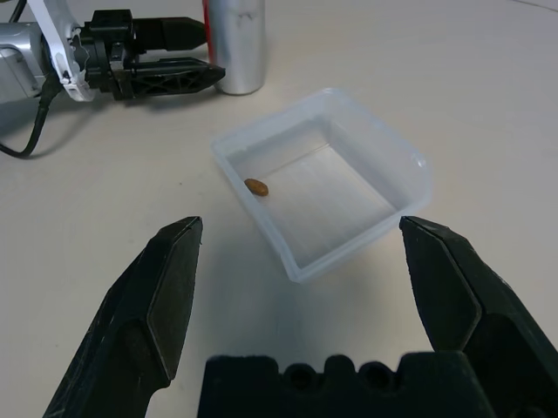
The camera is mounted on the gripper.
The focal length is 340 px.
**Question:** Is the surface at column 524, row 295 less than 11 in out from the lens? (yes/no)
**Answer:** Yes.

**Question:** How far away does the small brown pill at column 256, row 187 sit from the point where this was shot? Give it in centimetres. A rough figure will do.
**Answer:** 24

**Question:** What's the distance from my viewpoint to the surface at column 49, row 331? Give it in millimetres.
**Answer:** 204

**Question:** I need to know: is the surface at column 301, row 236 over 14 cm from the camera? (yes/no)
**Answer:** Yes.

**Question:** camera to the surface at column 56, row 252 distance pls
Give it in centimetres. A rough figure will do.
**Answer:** 24

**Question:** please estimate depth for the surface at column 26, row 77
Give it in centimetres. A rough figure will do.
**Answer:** 28

